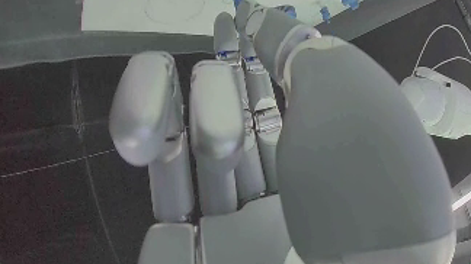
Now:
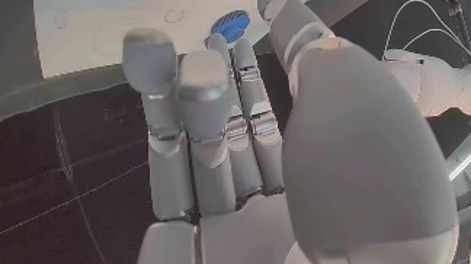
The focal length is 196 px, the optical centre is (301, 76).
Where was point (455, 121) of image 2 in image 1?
[469, 149]
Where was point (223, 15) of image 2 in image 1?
[275, 6]
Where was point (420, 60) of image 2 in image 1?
[447, 83]
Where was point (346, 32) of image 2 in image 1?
[373, 45]
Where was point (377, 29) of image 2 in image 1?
[403, 48]
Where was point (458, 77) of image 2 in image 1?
out of view
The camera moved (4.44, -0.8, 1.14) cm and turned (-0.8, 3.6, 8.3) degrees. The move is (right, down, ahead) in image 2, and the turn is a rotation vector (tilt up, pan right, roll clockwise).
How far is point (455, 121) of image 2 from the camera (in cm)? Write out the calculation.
Match in image 1: (469, 149)
Lens distortion: too large to triangulate
Depth ≈ 89.6 cm
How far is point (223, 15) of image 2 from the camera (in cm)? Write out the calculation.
Match in image 1: (275, 6)
Lens distortion: too large to triangulate
Depth ≈ 25.8 cm
